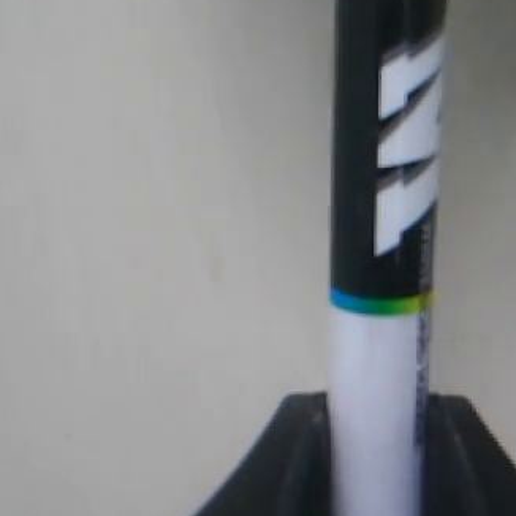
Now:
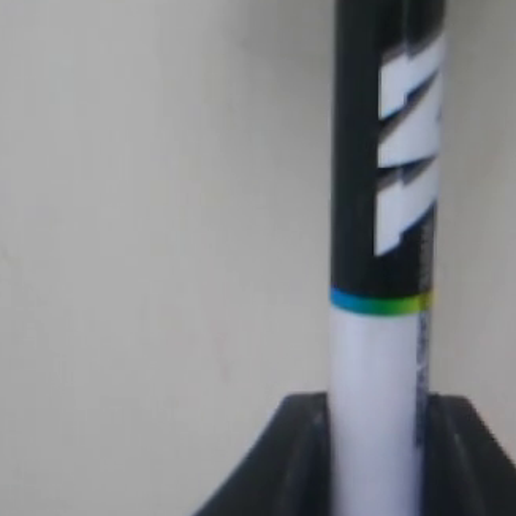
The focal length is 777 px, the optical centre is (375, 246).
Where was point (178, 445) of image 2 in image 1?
[173, 351]
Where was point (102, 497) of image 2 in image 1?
[99, 415]
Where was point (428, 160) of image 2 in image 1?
moved
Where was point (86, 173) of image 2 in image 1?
[48, 57]
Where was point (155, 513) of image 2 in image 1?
[156, 426]
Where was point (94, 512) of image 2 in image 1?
[92, 431]
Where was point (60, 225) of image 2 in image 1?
[27, 121]
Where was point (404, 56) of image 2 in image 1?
moved
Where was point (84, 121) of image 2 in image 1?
out of view
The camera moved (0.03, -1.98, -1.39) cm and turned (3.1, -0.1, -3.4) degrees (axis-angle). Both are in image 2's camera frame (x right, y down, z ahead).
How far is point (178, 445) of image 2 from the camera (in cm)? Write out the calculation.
In image 1: (173, 351)
Lens distortion: small
Without the rotation = (173, 351) rotated by (-3.1, 0.1, 3.4) degrees = (166, 382)
Parallax in y = 382 - 445 = -63 px
Pixels from centre = 382 - 246 = 136 px
Depth = (focal length * move down - pixels from centre * move ahead) / parallax = (777 * (-1.98) - 136 * (-1.39)) / (-63) = (-1538.46 - (-189.04)) / (-63) = -1349.42 / (-63) = 21.4 cm
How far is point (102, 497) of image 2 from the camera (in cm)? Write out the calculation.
In image 1: (99, 415)
Lens distortion: small
Without the rotation = (99, 415) rotated by (-3.1, 0.1, 3.4) degrees = (86, 443)
Parallax in y = 443 - 497 = -54 px
Pixels from centre = 443 - 246 = 197 px
Depth = (focal length * move down - pixels from centre * move ahead) / parallax = (777 * (-1.98) - 197 * (-1.39)) / (-54) = (-1538.46 - (-273.83)) / (-54) = -1264.63 / (-54) = 23.4 cm
